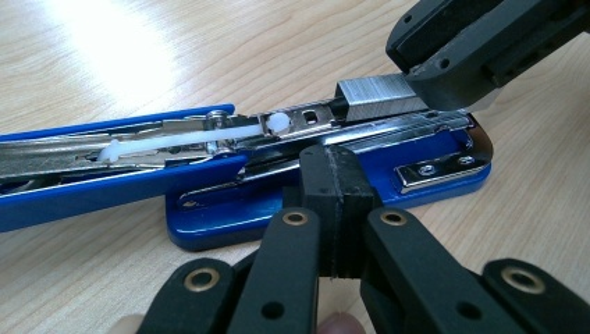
- How far from the spot at pixel x=64, y=132 is the metal magazine at x=409, y=125? Answer in a sentence.
- The distance from the metal magazine at x=409, y=125 to the spot at pixel x=64, y=132 is 11.8 cm.
- How far from the spot at pixel x=480, y=180 is the stapler at x=209, y=215? Answer in a sentence.
- The distance from the stapler at x=209, y=215 to the spot at pixel x=480, y=180 is 10.8 cm.
- How far from the spot at pixel x=511, y=18 is the spot at pixel x=375, y=80? Answer in a sentence.
- The distance from the spot at pixel x=375, y=80 to the spot at pixel x=511, y=18 is 4.1 cm.
- How far from the spot at pixel x=96, y=234 is the spot at pixel x=74, y=208? Answer in a sentence.
- The distance from the spot at pixel x=74, y=208 to the spot at pixel x=96, y=234 is 2.5 cm.
- I need to know if the spot at pixel x=96, y=234 is closer than 4.7 cm to the camera. Reply YES or NO.
- NO
- If I'm looking through this camera, how far away is the spot at pixel x=480, y=180? Answer in a sentence.
- Looking through the camera, the spot at pixel x=480, y=180 is about 12.3 cm away.
- From where this photo was taken, how far away is the metal magazine at x=409, y=125? Answer in a sentence.
- Relative to the camera, the metal magazine at x=409, y=125 sits at a depth of 11.6 cm.
